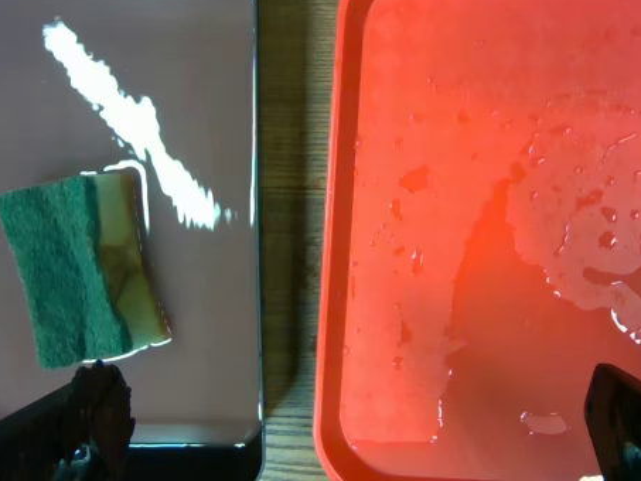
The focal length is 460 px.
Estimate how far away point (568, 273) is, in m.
0.246
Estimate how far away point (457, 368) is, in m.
0.249
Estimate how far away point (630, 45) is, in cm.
23.8
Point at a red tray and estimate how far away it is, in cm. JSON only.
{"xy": [570, 140], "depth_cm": 24.1}
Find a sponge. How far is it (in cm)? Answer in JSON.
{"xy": [70, 219], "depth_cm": 21.7}
